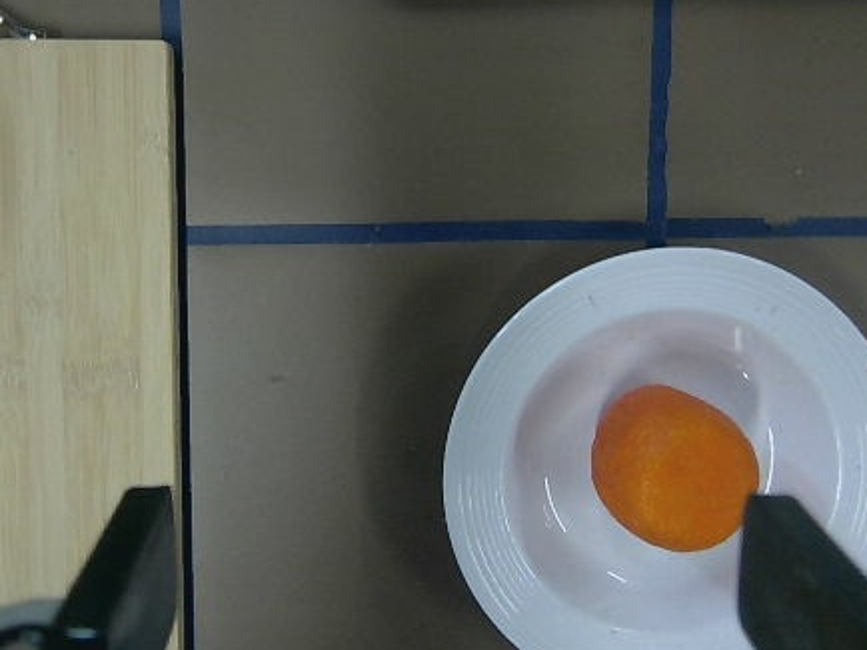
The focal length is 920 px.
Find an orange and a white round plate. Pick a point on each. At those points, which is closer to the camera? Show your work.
Orange: pixel (674, 463), depth ≈ 41.9 cm
White round plate: pixel (620, 613), depth ≈ 47.5 cm
Comparison: 41.9 < 47.5
Answer: orange
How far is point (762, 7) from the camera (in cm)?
47.4
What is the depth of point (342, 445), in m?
0.484
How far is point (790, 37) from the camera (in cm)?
47.5
